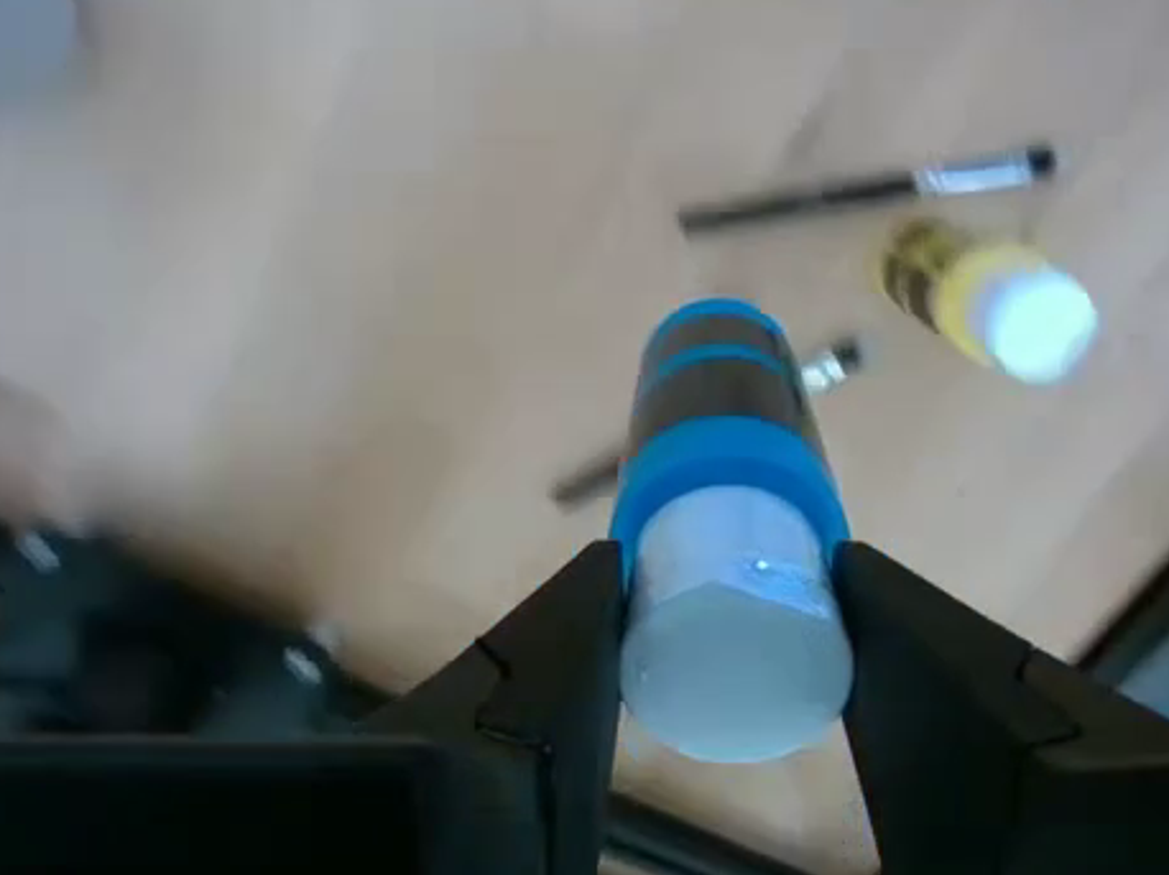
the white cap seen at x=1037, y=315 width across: 2.8 cm
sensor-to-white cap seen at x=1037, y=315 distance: 20.8 cm
